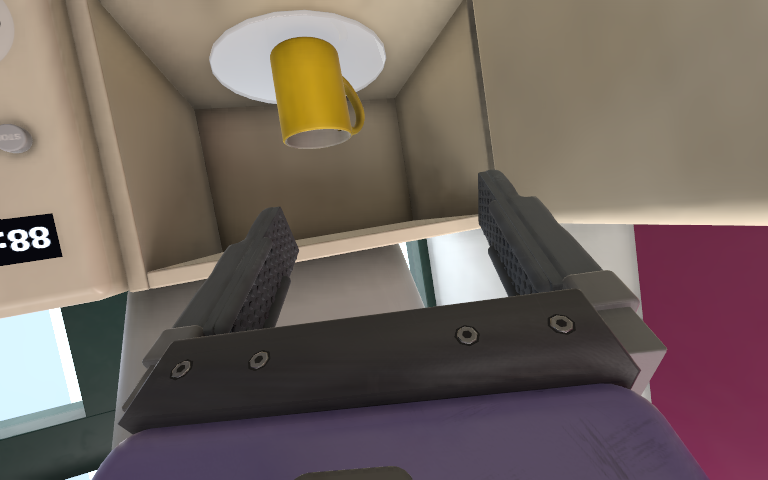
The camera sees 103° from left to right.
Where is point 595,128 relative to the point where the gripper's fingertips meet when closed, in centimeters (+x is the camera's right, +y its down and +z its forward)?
(11.6, -4.7, 1.2)

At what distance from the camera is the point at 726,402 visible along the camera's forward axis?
0.193 m

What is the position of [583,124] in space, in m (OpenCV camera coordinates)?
(0.113, -0.066, 0.173)

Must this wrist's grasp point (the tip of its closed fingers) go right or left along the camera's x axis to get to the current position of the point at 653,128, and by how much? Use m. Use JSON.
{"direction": "right", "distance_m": 0.119}

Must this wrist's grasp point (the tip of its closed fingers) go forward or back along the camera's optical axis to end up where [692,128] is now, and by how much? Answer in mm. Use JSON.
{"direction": "back", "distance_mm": 35}

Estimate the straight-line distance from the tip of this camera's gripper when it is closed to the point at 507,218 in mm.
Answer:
64

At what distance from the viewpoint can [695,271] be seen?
0.197 metres

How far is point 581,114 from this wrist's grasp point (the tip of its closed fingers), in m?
0.129

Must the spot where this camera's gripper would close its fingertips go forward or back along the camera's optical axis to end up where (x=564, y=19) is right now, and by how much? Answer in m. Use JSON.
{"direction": "forward", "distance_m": 0.022}

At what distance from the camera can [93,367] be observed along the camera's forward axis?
486 millimetres

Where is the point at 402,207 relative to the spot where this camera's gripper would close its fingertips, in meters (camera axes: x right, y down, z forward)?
(0.035, -0.046, 0.398)

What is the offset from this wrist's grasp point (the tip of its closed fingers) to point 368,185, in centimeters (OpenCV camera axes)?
(-2.6, -8.2, 38.1)

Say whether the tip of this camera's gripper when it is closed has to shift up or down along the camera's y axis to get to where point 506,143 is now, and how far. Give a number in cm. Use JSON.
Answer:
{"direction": "up", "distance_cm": 7.1}

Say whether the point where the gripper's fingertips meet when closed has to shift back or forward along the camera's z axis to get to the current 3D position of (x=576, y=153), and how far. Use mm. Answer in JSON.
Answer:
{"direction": "forward", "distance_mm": 29}

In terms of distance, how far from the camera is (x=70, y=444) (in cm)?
48.0

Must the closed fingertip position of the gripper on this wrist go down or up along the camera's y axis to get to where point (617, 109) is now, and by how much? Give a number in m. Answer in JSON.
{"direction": "up", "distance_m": 0.051}

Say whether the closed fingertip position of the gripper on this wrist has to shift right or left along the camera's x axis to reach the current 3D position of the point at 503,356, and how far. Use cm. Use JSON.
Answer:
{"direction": "right", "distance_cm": 2.3}

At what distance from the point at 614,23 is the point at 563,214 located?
0.105 m

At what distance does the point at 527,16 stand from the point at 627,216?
15.1cm

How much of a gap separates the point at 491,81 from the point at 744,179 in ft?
0.686
